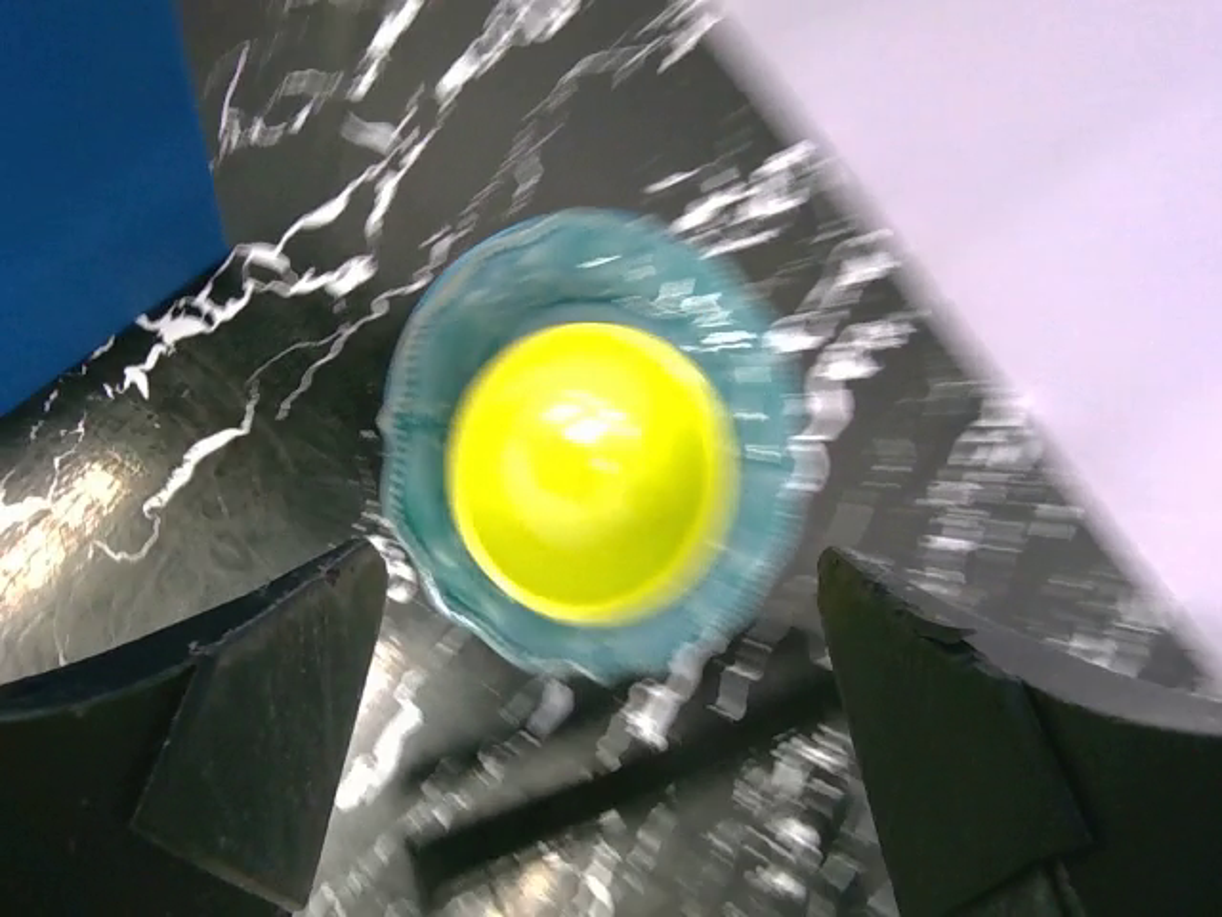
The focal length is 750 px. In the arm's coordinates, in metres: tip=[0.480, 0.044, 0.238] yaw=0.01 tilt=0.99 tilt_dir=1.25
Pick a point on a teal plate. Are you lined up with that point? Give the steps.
Teal plate: pixel (569, 266)
Spot straight below the gripper: (421, 527)
Error right in the picture ≈ 0.063 m
Error up in the picture ≈ 0.115 m
Picture right, in the arm's axes = (cos(yaw), sin(yaw)) = (cos(0.01), sin(0.01)) = (1.000, 0.010)
Picture up, in the arm's axes = (-sin(yaw), cos(yaw)) = (-0.010, 1.000)
Move = error right × picture right + error up × picture up = 0.063 × (1.000, 0.010) + 0.115 × (-0.010, 1.000) = (0.062, 0.116) m
New position = tip + move = (0.480, 0.044) + (0.062, 0.116) = (0.542, 0.160) m
Distance to move = √(0.062² + 0.116²) = 0.132 m
Lined up (within 0.02 m)? 0.132 ≥ 0.02, so no
